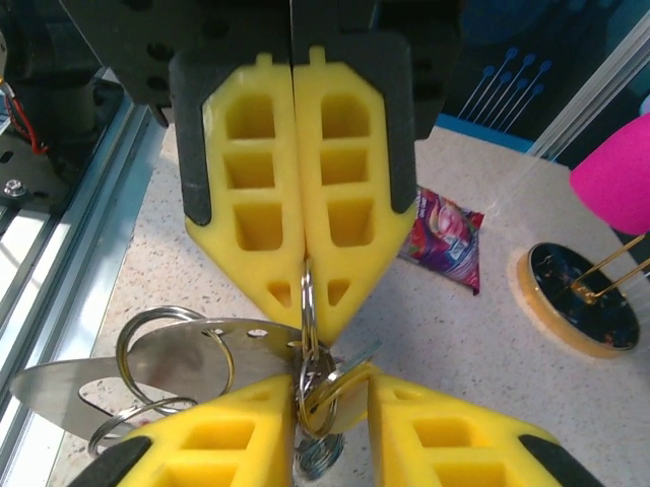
If a caption for this image read 'the purple packet located at [448, 237] is on the right, the orange-yellow-headed key located at [349, 388] is on the left', would the caption contain an error?
No.
Moving rightward in the image from the orange-yellow-headed key located at [349, 388], is the gripper heading toward or away from the purple packet located at [448, 237]?
Toward.
